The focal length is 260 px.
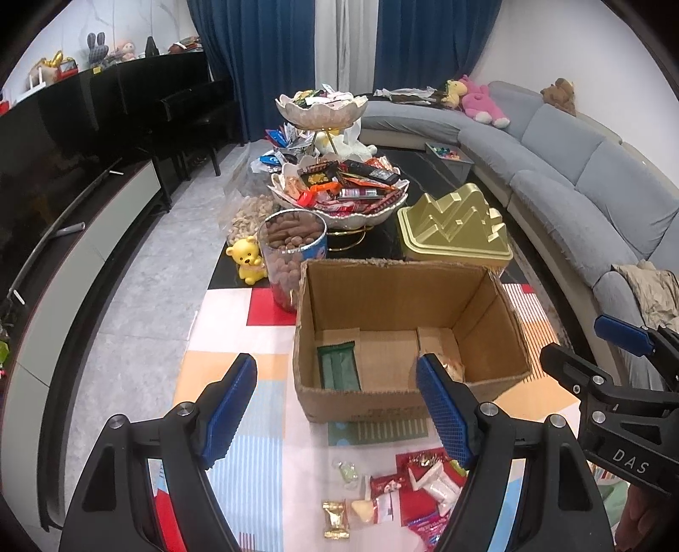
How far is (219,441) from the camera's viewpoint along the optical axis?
6.8 centimetres

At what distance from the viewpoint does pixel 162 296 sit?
0.960 meters

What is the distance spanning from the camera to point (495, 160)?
3.703 ft

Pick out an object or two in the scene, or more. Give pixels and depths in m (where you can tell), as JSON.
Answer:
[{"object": "green packet", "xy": [338, 367], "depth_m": 0.338}, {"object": "grey sofa", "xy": [573, 170]}, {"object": "open cardboard box", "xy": [408, 293], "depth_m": 0.322}, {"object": "gold mountain-shaped tin", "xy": [456, 232], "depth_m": 0.367}]

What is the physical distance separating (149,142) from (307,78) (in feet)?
4.889

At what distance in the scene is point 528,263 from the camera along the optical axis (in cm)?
109.2

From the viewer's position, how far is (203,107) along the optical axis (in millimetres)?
1396

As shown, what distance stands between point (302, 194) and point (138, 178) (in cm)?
124.1

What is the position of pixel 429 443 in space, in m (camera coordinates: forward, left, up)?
(0.288, -0.124, -0.205)

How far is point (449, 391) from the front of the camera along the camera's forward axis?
0.273 ft

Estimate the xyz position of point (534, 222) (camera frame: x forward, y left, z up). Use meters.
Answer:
(0.928, -0.921, 0.306)

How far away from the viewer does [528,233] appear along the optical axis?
999 mm

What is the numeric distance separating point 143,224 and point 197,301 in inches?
35.64

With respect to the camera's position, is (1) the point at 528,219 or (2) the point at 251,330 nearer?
(2) the point at 251,330

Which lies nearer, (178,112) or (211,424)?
(211,424)

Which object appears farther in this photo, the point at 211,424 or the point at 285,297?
the point at 285,297

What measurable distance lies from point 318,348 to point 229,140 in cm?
255.0

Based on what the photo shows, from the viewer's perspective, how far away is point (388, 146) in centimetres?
166.3
